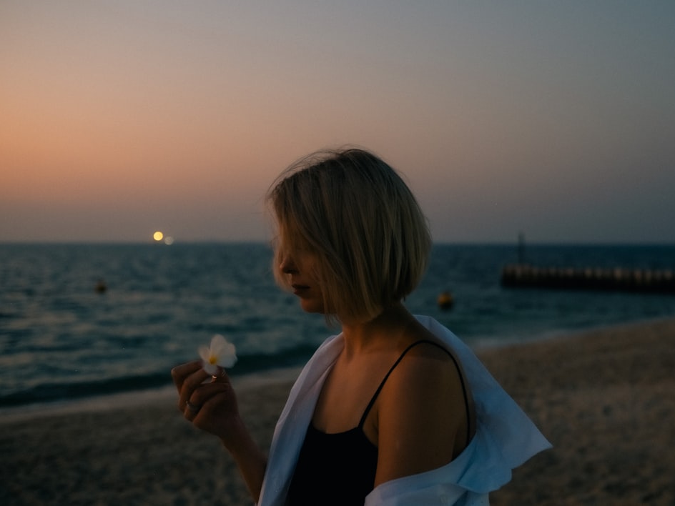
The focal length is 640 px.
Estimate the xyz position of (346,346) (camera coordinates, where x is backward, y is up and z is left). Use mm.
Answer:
(-1780, -260, -25)

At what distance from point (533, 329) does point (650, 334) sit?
703 centimetres

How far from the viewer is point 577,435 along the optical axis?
858cm

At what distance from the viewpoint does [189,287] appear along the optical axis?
53.0 metres

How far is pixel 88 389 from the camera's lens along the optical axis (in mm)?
14804

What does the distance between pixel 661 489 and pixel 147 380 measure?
40.6 feet

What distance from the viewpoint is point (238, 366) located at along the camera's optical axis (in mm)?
17953

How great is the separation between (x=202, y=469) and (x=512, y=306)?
33.4 m

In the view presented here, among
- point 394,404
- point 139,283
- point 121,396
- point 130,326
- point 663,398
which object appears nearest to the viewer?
point 394,404

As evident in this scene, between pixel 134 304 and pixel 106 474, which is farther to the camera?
pixel 134 304

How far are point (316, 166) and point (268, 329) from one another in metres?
25.8

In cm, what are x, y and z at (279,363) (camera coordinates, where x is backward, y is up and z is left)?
(-1872, -324, 171)

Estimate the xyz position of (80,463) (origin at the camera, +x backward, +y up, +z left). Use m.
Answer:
(-8.45, -2.79, 3.41)

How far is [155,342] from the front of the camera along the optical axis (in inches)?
912

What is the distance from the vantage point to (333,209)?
1478mm

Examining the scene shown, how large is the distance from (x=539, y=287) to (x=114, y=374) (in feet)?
138

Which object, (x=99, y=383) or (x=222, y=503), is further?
(x=99, y=383)

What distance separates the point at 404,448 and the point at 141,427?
9735 millimetres

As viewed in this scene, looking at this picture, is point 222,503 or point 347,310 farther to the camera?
point 222,503

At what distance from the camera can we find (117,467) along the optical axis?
8187 millimetres

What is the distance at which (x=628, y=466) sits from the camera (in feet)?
23.4

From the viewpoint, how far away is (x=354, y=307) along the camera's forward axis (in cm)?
153

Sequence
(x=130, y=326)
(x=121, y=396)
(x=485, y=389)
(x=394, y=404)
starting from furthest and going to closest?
1. (x=130, y=326)
2. (x=121, y=396)
3. (x=485, y=389)
4. (x=394, y=404)
